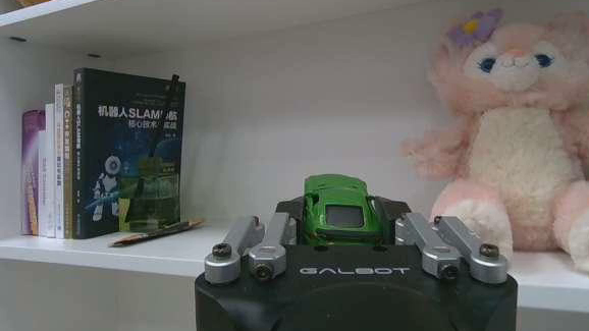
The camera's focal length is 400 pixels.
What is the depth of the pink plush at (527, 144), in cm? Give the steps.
Actual size ≈ 24.0 cm
Endpoints: (527, 24), (527, 250)
Apparent size = 250 - 24 = 226 px
Depth = focal length · actual size / apparent size = 400 · 24.0 / 226 = 42.5 cm
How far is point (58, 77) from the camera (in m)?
0.723
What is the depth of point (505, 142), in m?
0.413
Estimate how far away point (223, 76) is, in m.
0.720
